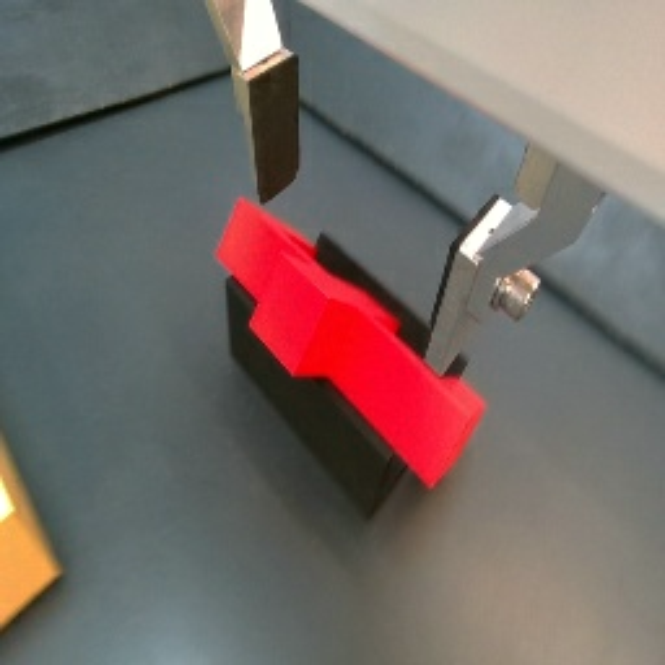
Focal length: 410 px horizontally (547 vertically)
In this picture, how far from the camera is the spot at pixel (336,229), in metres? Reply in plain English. The spot at pixel (336,229) lies at roughly 0.354 metres from the camera.
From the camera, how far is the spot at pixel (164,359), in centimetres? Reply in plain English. Along the camera's viewing axis, the spot at pixel (164,359) is 26.0 centimetres out.
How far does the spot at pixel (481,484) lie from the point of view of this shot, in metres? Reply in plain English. The depth of the spot at pixel (481,484) is 0.239 metres.
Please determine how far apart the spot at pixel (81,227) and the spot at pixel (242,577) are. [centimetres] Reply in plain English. As the crow flies, the spot at pixel (81,227) to the spot at pixel (242,577) is 24.6 centimetres.
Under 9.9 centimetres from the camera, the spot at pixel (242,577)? Nope
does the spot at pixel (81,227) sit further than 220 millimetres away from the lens Yep
